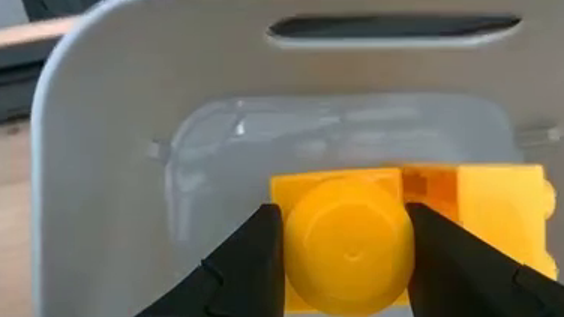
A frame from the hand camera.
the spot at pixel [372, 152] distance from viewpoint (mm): 157
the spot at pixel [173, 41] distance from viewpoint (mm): 100
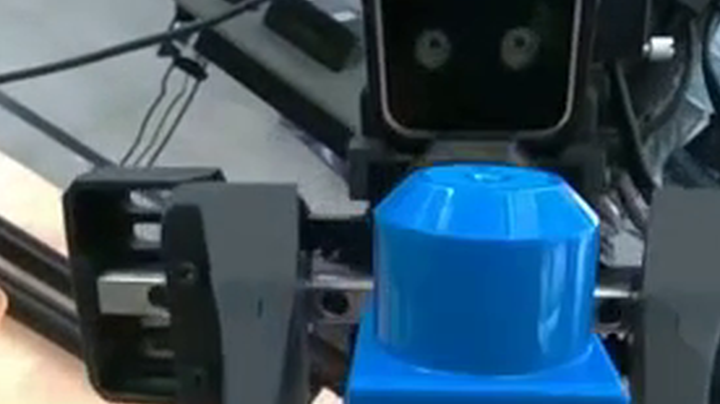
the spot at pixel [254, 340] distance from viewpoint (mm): 146
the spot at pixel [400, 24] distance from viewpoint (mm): 193
